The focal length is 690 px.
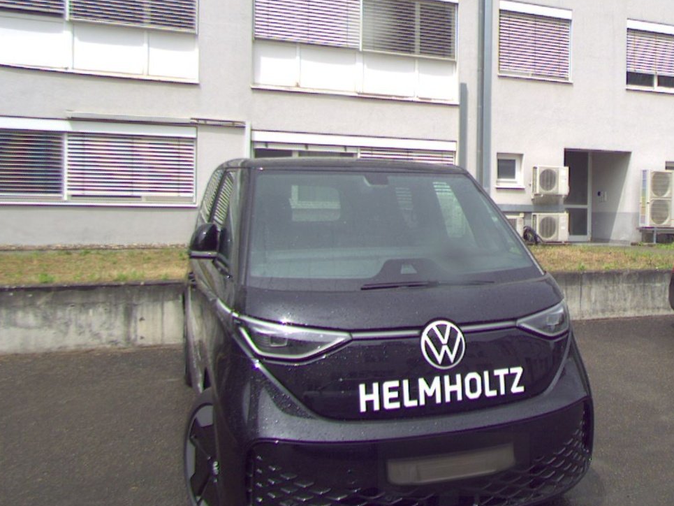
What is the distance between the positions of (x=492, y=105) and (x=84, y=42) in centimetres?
796

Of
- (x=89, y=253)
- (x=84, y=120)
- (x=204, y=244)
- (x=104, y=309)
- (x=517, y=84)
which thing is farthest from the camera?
(x=517, y=84)

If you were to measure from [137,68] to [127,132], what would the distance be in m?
1.16

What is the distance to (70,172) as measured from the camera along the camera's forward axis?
1333 centimetres

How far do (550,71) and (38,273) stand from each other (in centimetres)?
1116

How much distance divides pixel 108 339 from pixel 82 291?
563mm

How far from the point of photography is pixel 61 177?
13.0m

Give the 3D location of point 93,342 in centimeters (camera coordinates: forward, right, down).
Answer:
(791, -250, 89)

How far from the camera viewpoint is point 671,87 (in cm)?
1595

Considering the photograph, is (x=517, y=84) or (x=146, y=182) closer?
(x=146, y=182)

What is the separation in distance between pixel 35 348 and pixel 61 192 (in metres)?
5.85

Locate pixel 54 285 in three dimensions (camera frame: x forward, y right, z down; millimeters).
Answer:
(7746, -2830, 303)

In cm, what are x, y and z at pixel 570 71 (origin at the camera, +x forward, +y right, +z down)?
(1512, 535, -400)

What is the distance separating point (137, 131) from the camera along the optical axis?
13156 millimetres

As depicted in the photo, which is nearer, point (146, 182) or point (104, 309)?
point (104, 309)

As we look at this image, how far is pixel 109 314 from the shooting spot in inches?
312

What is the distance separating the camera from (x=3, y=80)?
41.4ft

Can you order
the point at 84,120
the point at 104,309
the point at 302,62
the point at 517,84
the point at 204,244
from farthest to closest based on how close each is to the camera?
the point at 517,84 > the point at 302,62 > the point at 84,120 > the point at 104,309 > the point at 204,244

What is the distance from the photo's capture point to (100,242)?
13044mm

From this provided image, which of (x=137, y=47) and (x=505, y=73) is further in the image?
(x=505, y=73)

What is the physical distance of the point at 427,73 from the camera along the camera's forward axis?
47.5ft

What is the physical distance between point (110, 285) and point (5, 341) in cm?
108

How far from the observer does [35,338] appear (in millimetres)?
7771
